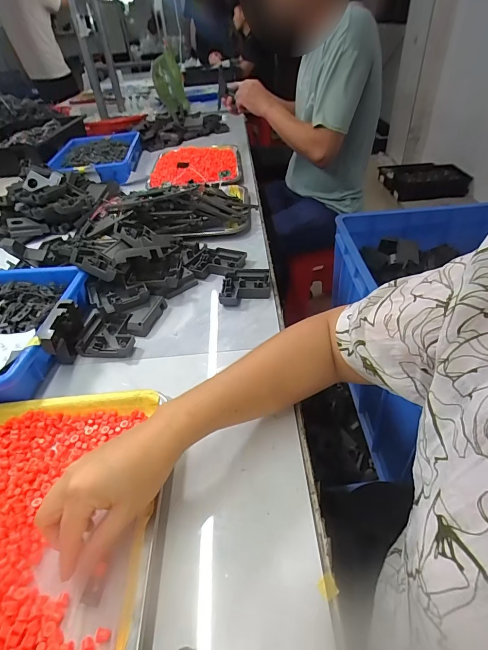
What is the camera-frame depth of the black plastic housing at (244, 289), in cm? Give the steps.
Opposite edges: (220, 289), (271, 289)
True span across the view ≈ 8.1 cm
Span in pixels = 271 - 220 = 51 px
Focal length ≈ 360 px
Depth = focal length * true span / span in pixels = 360 * 8.1 / 51 = 57.2 cm
